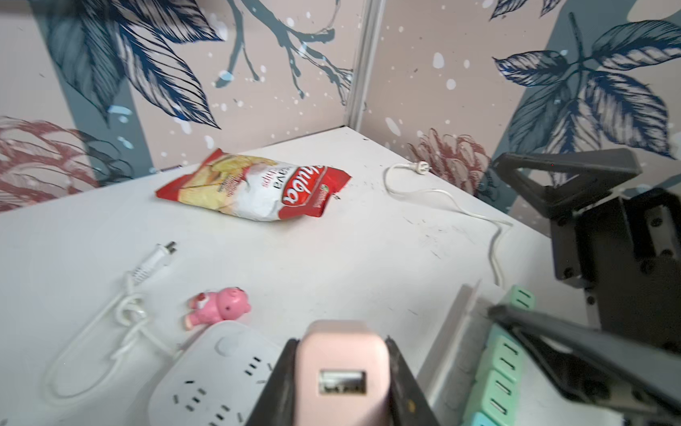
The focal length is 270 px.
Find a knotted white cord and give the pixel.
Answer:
(130,318)

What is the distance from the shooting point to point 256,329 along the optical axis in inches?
12.58

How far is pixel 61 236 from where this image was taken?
0.363 m

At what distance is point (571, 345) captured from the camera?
130 millimetres

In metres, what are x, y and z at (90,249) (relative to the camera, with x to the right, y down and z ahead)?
(-0.329, 0.044, 0.357)

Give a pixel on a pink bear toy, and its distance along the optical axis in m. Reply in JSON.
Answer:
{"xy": [217, 305], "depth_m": 0.303}

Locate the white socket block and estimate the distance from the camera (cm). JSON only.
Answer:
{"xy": [205, 387], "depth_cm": 24.3}

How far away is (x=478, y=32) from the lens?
0.557 m

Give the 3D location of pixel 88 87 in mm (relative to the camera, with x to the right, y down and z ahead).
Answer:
(-384, -178, 399)

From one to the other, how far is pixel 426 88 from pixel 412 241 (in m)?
0.407

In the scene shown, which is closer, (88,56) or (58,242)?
(58,242)

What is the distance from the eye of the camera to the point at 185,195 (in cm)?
42.5

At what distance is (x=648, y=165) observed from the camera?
0.471m

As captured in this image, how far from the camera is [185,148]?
547 mm

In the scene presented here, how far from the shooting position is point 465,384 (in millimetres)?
282

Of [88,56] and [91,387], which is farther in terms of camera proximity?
[88,56]

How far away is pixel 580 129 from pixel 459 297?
15.76 inches

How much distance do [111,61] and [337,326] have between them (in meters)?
0.539

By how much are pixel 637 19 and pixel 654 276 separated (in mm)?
502

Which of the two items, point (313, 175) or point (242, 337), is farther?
point (313, 175)
